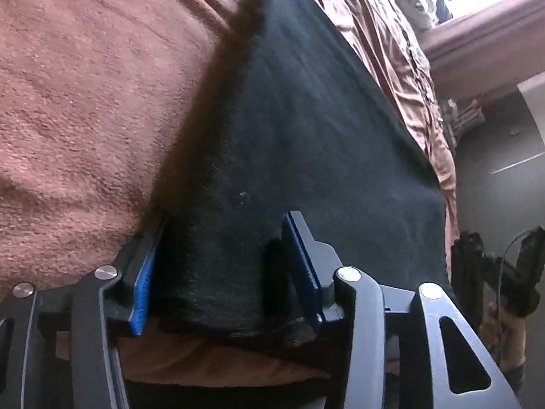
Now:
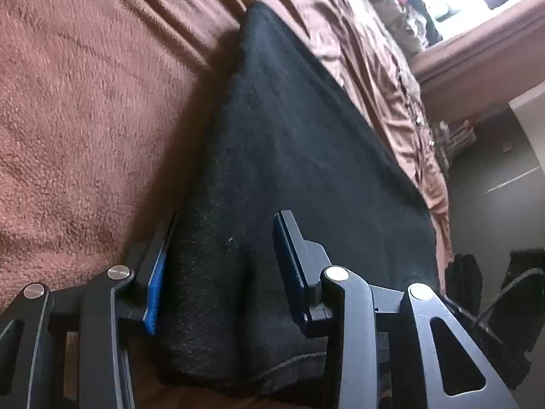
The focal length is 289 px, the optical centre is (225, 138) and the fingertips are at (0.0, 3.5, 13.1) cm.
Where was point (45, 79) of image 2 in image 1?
[71, 37]
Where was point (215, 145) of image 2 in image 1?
[233, 104]
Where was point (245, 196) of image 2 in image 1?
[261, 156]
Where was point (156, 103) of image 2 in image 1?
[182, 62]
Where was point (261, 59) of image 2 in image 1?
[282, 24]
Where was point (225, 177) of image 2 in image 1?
[241, 135]
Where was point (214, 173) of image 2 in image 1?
[231, 130]
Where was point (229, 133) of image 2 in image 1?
[248, 93]
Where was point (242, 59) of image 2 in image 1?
[261, 24]
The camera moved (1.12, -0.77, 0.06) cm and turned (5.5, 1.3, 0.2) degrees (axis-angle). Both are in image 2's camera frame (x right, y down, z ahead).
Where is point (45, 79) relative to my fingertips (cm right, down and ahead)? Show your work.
In image 1: (71, 37)
Lens distortion: too large to triangulate
Depth ~ 11.6 cm
Right of the camera ~ -8.6 cm
Down from the camera ~ -2.8 cm
Offset = (right, down, depth) - fingertips = (-8.6, -2.8, 11.6) - (0.0, 3.5, 13.1) = (-8.6, -6.3, -1.5) cm
Is that point where the fingertips would close? no
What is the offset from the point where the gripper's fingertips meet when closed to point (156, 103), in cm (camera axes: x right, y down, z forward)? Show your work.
In image 1: (182, 62)
Lens distortion: small
Without the rotation = (182, 62) rotated by (-5.5, -1.3, -0.2) degrees = (176, 91)
Disparity in x = 176 - 156 = 20 px
Pixels from centre = 176 - 225 = -49 px
Depth = (focal length * move right - pixels from centre * move ahead) / disparity = (289 * 1.12 - (-49) * 0.06) / 20 = (323.68 - (-2.94)) / 20 = 326.62 / 20 = 16.3 cm
Right of the camera = (x - centre x) * depth / focal length = (156 - 225) * 16.3 / 289 = -3.9 cm
Down from the camera = (y - centre y) * depth / focal length = (103 - 138) * 16.3 / 289 = -2.0 cm
Offset = (right, down, depth) - fingertips = (-3.9, -2.0, 16.3) - (0.0, 3.5, 13.1) = (-3.9, -5.5, 3.2) cm
Is that point where the fingertips would close? no
